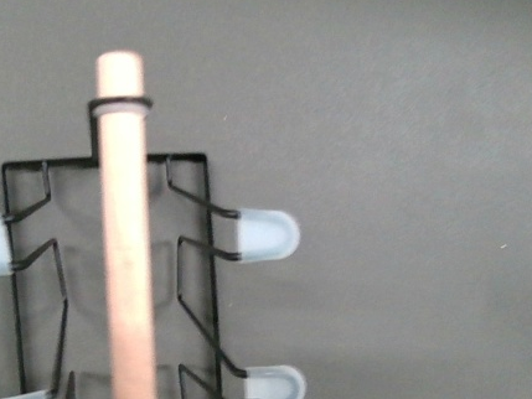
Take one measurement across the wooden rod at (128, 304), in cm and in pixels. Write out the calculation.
True size ≈ 1.5 cm
Edges: (107, 305), (153, 303)
Apparent size = √((153 - 107)² + (305 - 303)²) = 46 px
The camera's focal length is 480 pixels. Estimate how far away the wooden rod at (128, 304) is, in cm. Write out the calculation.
Distance = focal length × true size / apparent size = 480 × 1.5 / 46 = 15.7 cm
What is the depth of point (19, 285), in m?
0.32
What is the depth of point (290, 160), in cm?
35.4
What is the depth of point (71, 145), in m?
0.32
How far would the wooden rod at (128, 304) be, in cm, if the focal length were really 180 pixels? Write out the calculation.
Distance = focal length × true size / apparent size = 180 × 1.5 / 46 = 5.9 cm
